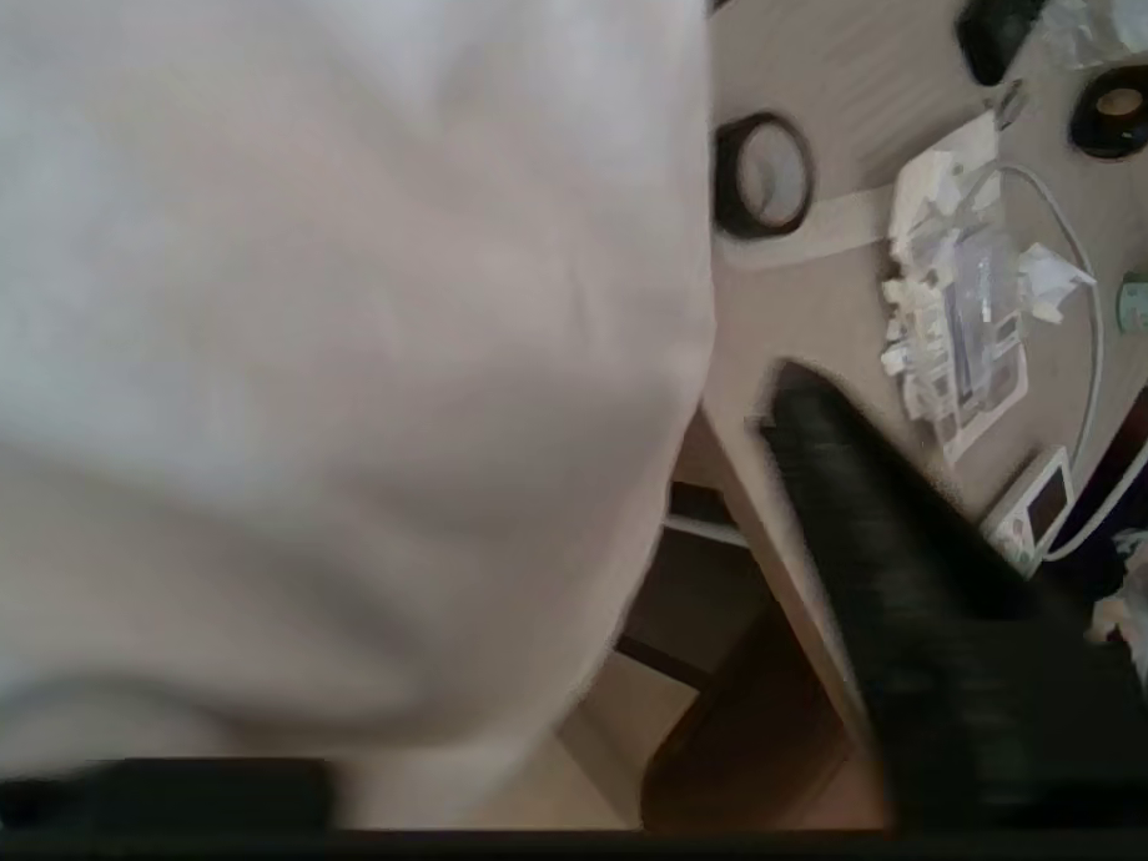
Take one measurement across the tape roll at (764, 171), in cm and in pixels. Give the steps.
True span ≈ 5.7 cm
Edge pixels: (764, 111), (764, 238)
Apparent span = 238 − 111 = 127 px
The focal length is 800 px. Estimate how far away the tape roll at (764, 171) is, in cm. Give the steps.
Depth = focal length × true span ÷ apparent span = 800 × 5.7 ÷ 127 = 35.9 cm
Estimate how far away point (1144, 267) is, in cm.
63.4
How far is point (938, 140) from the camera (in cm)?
45.0
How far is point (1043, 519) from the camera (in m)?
0.526
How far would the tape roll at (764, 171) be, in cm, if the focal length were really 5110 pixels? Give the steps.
Depth = focal length × true span ÷ apparent span = 5110 × 5.7 ÷ 127 = 229.3 cm
